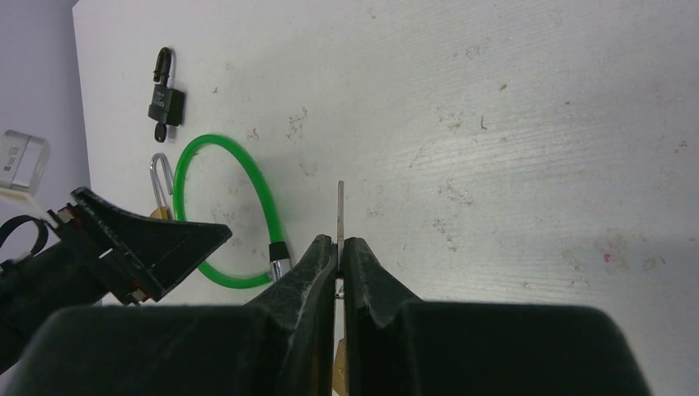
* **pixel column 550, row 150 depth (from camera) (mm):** 238
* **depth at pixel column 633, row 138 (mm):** 211
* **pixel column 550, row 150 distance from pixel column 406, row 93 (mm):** 118
